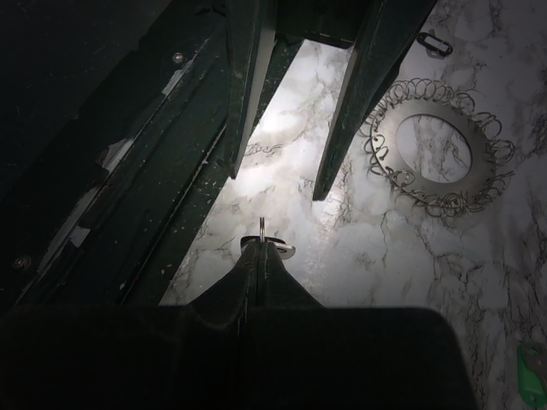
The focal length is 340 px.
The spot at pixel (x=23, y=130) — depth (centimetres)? 29.4 cm
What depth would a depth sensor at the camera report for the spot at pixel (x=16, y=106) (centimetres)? 30.3 cm
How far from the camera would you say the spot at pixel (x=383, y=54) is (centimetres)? 10.6 cm
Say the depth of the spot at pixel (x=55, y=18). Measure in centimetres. 35.1 cm
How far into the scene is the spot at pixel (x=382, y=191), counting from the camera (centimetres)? 32.4 cm
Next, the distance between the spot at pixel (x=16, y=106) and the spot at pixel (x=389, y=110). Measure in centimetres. 36.8 cm
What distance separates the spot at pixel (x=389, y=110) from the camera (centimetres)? 36.7 cm
